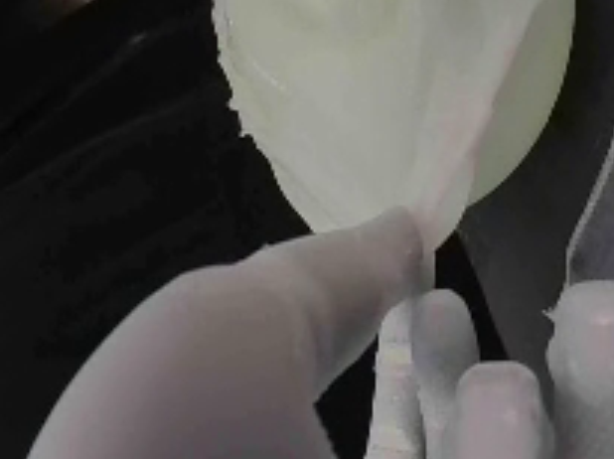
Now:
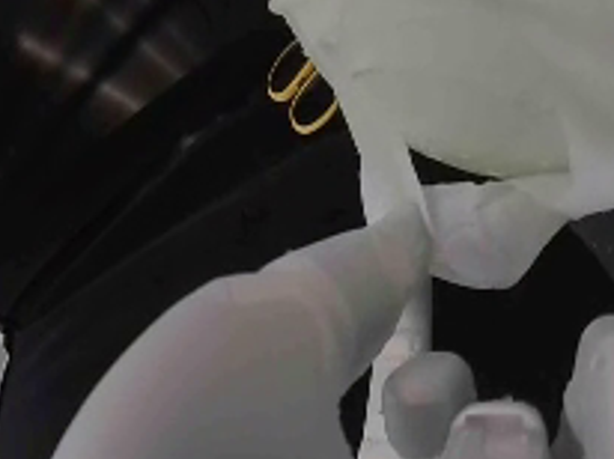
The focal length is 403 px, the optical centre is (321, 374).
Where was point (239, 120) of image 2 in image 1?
[187, 27]
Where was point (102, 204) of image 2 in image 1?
[38, 97]
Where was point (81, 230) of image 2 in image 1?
[15, 122]
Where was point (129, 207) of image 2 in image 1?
[65, 103]
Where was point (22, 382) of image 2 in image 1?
out of view
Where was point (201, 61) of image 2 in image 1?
out of view
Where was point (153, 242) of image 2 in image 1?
[88, 142]
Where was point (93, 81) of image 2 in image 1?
out of view
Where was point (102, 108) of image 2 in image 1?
out of view
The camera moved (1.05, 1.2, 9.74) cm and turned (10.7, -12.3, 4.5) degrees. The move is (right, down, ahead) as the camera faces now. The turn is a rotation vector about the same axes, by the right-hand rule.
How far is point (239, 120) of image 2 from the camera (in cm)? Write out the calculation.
Match in image 1: (187, 27)
Lens distortion: too large to triangulate
Depth ≈ 98.0 cm
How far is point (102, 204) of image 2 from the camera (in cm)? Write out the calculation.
Match in image 1: (38, 97)
Lens distortion: too large to triangulate
Depth ≈ 109.5 cm
